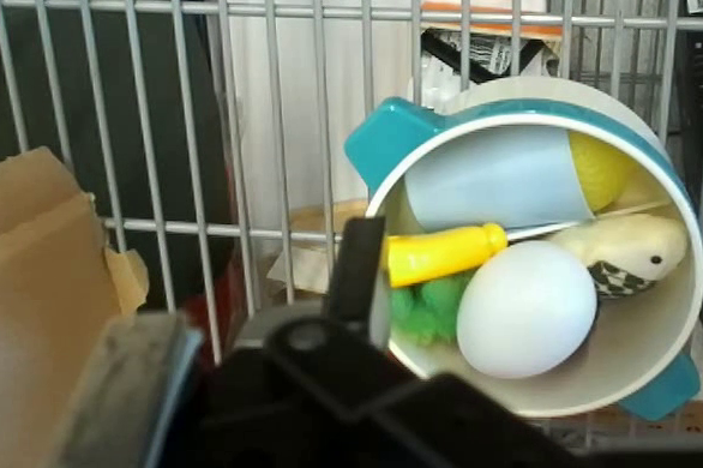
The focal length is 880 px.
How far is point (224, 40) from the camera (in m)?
0.75
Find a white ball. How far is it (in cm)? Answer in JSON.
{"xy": [529, 295], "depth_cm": 29.9}
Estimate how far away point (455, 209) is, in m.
0.33
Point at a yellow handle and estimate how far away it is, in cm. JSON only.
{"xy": [439, 253], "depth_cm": 31.1}
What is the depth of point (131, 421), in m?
0.10
